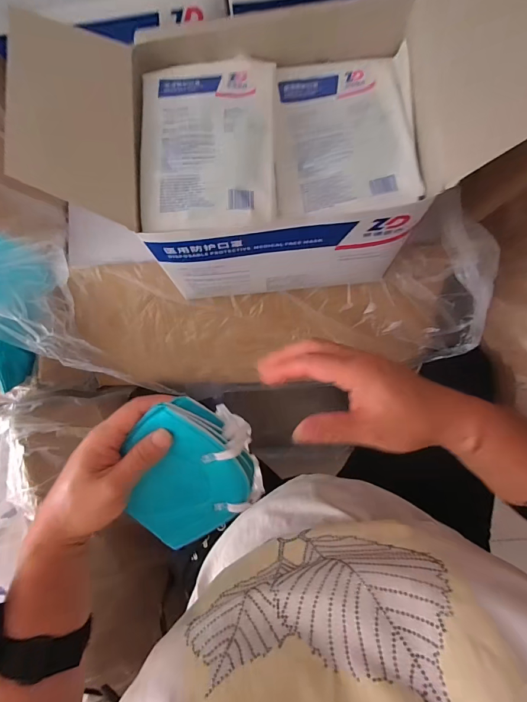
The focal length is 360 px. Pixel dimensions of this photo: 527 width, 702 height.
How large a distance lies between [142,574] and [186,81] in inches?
25.20

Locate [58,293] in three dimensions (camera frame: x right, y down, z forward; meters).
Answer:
(-0.277, -0.076, 0.465)

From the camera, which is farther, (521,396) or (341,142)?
(521,396)

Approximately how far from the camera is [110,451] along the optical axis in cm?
24.7

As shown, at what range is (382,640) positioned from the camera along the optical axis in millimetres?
195

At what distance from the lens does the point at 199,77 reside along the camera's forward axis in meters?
0.364

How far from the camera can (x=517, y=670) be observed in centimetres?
16.4

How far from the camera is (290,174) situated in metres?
0.365

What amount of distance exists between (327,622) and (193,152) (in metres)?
0.386

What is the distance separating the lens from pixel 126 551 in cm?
50.8

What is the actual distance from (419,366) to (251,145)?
1.358 ft

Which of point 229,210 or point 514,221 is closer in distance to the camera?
point 229,210

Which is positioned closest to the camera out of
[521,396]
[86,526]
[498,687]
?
[498,687]

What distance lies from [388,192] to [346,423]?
0.763 ft

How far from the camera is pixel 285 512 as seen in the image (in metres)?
0.375

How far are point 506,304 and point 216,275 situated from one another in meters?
0.454

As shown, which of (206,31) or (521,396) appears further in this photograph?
(521,396)

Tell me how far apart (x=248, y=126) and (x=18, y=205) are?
0.300m

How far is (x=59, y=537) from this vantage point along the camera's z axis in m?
0.236

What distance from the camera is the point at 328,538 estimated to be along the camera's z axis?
0.962 feet

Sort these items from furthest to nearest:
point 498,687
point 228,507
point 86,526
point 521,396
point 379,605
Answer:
point 521,396
point 228,507
point 86,526
point 379,605
point 498,687

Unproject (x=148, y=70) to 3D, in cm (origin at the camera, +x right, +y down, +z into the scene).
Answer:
(-11.5, -27.2, 36.3)

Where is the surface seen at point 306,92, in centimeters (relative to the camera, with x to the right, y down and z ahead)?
(4.1, -26.1, 39.0)
